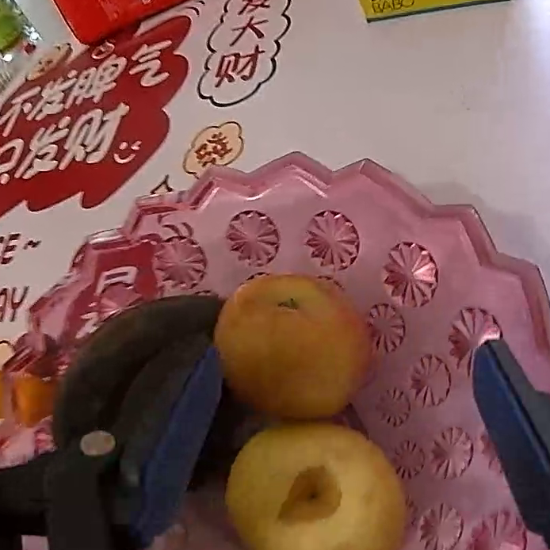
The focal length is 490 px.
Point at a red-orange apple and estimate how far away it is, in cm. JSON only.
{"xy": [293, 355], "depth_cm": 18.0}
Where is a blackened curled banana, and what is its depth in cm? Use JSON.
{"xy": [124, 355], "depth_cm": 21.0}
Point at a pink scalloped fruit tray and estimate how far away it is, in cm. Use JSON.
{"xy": [424, 276], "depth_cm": 21.0}
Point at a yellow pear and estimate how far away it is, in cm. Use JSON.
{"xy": [312, 499], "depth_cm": 15.6}
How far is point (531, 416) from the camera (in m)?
0.080
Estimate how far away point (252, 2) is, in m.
0.475
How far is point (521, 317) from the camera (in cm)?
17.3
